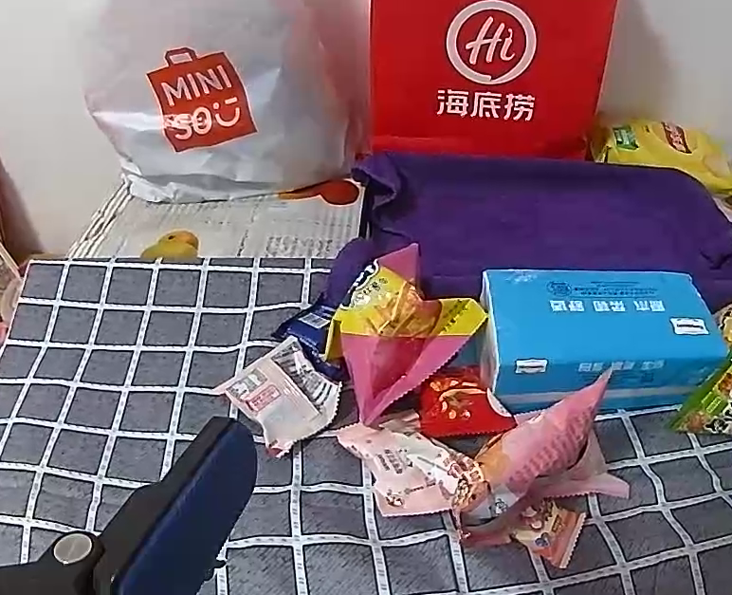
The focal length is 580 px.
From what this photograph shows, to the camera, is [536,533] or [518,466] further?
[536,533]

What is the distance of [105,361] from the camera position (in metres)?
0.41

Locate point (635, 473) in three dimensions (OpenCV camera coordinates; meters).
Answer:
(0.160, 0.111, 0.318)

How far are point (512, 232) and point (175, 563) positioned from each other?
1.562 feet

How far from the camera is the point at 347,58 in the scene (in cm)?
61.6

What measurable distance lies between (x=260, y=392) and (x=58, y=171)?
581 millimetres

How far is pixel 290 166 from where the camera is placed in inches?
22.18

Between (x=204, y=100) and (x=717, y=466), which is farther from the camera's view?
(x=204, y=100)

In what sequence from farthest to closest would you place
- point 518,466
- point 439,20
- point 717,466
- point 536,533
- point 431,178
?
point 431,178 → point 439,20 → point 717,466 → point 536,533 → point 518,466

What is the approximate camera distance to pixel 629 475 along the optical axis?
12.45 inches

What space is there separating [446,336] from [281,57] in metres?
0.29

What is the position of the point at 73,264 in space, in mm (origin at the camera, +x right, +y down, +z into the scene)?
(-255, -23, 458)

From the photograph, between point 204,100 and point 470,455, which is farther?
point 204,100

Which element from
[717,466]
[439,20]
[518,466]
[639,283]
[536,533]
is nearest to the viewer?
[518,466]

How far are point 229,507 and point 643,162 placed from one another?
0.59 metres

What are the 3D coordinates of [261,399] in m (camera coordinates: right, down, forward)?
(-0.067, 0.063, 0.356)

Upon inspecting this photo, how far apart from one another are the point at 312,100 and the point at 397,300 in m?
0.27

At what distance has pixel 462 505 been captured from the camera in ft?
0.77

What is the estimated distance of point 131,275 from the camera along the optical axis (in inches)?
18.05

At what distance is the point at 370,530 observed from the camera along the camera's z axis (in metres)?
0.30

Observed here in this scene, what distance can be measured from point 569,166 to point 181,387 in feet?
1.39

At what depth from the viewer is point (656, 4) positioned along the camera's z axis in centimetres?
54.1

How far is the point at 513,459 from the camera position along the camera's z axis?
0.24 metres
